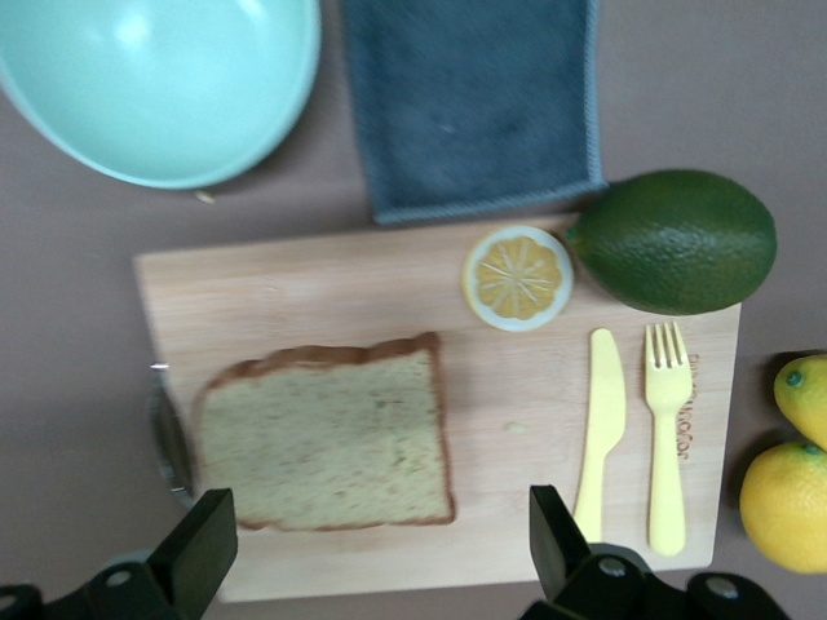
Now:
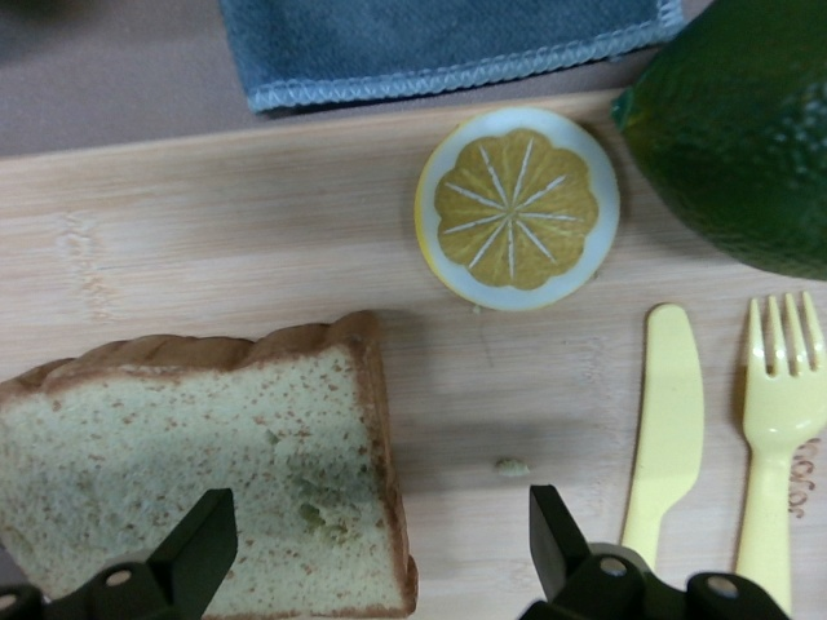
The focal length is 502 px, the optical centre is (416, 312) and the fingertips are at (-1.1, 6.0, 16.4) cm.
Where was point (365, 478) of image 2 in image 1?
[431, 429]
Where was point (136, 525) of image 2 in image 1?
[291, 461]
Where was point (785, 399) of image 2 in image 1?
[668, 382]
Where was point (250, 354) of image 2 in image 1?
[371, 355]
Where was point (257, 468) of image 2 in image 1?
[368, 423]
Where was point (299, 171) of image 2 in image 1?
[400, 254]
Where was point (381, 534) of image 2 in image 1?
[439, 465]
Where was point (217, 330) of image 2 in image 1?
[344, 342]
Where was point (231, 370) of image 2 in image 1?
[361, 363]
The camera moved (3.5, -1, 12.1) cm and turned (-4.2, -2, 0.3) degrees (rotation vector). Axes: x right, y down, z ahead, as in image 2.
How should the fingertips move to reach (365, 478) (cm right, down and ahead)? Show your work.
Same point in image 1: (431, 429)
Lens distortion: small
Corrected for the turn = (431, 429) rotated by (4.2, 2, -0.3) degrees = (449, 391)
Disparity in y = 391 - 478 = -87 px
Pixels from centre = 391 - 312 = 79 px
Depth = (focal length * move down - pixels from centre * move ahead) / disparity = (502 * (-1) - 79 * 12.1) / (-87) = (-502 - 955.9) / (-87) = -1457.9 / (-87) = 16.8 cm
Right of the camera = (x - centre x) * depth / focal length = (365 - 416) * 16.8 / 502 = -1.7 cm
Down from the camera = (y - centre y) * depth / focal length = (478 - 312) * 16.8 / 502 = 5.6 cm
From the fingertips = (right, down, depth) - fingertips = (-1.7, 5.6, 16.8) - (-1.1, 6.0, 16.4) = (-0.6, -0.4, 0.4) cm
Between the fingers? yes
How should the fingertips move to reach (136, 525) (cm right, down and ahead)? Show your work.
Same point in image 1: (291, 461)
Lens distortion: small
Corrected for the turn = (291, 461) rotated by (4.2, 2, -0.3) degrees = (312, 421)
Disparity in x = 312 - 136 = 176 px
Pixels from centre = 312 - 416 = -104 px
Depth = (focal length * move right - pixels from centre * move ahead) / disparity = (502 * 3.5 - (-104) * 12.1) / 176 = (1757 - (-1258.4)) / 176 = 3015.4 / 176 = 17.1 cm
Right of the camera = (x - centre x) * depth / focal length = (136 - 416) * 17.1 / 502 = -9.5 cm
Down from the camera = (y - centre y) * depth / focal length = (525 - 312) * 17.1 / 502 = 7.3 cm
From the fingertips = (right, down, depth) - fingertips = (-9.5, 7.3, 17.1) - (-1.1, 6.0, 16.4) = (-8.4, 1.3, 0.7) cm
Between the fingers? no
